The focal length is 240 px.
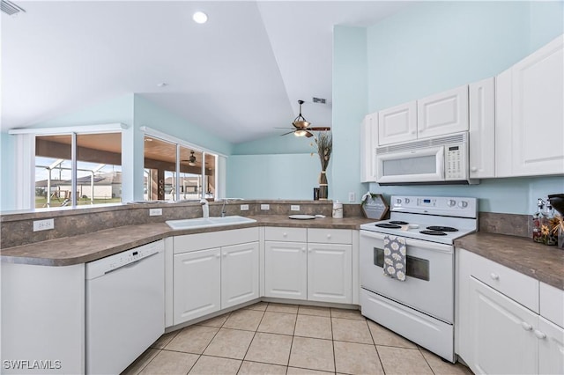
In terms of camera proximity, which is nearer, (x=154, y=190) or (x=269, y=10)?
(x=269, y=10)

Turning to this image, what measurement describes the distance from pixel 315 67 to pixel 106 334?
3737 mm

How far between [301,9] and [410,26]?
114 cm

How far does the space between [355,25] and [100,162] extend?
4.50 meters

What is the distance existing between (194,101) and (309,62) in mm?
2302

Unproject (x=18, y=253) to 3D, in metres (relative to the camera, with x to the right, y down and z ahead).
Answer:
(-1.41, 0.35, 1.29)

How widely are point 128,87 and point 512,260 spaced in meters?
4.72

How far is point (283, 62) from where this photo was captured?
11.7 feet

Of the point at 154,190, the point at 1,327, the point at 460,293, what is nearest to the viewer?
the point at 1,327

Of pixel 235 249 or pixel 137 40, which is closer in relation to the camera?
pixel 235 249

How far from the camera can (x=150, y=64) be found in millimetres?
3285

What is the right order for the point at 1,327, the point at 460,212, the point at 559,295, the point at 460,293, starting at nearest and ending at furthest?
the point at 559,295 < the point at 1,327 < the point at 460,293 < the point at 460,212

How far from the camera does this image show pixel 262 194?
291 inches

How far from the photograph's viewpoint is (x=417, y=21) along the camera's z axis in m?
2.47

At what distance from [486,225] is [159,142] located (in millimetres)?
5020

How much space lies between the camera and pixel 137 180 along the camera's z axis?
401cm

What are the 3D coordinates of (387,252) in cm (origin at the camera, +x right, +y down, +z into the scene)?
(83, 51, 192)

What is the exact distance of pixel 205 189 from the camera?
21.9ft

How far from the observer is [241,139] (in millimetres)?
7715

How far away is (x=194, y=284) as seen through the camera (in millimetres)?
2041

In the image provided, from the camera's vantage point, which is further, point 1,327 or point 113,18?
point 113,18

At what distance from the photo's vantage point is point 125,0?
231 cm

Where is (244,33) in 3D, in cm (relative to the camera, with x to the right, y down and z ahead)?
(-46, -187, 295)
